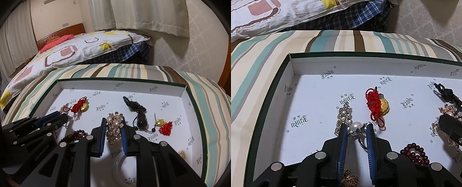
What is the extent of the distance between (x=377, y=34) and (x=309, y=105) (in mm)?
249

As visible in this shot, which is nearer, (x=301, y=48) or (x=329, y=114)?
(x=329, y=114)

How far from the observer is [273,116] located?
0.128 meters

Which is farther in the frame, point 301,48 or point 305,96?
point 301,48

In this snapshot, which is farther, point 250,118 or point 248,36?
point 248,36

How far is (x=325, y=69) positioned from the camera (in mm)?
186

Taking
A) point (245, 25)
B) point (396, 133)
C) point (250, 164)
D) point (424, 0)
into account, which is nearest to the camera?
point (250, 164)

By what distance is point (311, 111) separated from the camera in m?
0.153

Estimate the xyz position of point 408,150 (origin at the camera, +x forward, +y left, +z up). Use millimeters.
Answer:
(114, -55, -52)

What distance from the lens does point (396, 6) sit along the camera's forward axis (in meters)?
0.757

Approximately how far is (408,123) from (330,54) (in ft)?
0.397

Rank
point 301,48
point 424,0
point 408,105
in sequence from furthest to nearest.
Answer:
point 424,0 > point 301,48 > point 408,105

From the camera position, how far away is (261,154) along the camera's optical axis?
3.88 inches

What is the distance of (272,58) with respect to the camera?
0.716 ft

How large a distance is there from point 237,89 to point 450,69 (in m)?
0.331

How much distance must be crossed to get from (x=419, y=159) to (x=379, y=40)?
214mm

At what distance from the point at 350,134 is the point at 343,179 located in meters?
0.044

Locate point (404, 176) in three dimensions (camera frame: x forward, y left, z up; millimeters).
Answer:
(59, -28, -42)

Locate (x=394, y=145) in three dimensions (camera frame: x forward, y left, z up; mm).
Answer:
(127, -46, -51)

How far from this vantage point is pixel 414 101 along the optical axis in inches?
6.45

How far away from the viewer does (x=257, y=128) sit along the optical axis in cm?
10.2

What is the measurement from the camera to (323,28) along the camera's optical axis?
0.590 meters

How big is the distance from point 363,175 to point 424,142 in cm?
7.3
